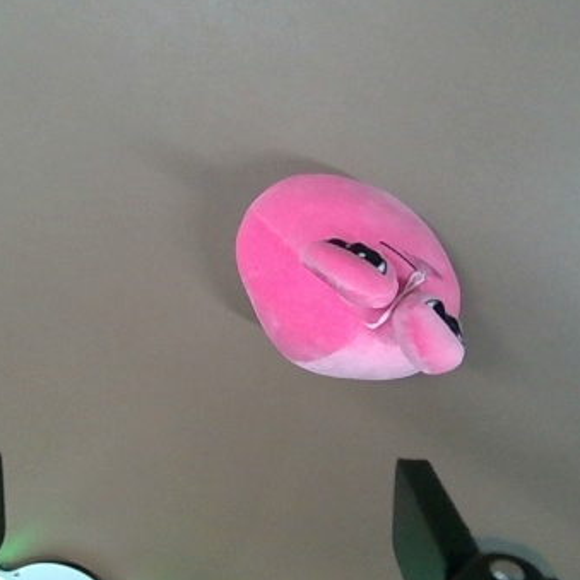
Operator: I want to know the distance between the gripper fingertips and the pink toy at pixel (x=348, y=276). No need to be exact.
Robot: 26 centimeters
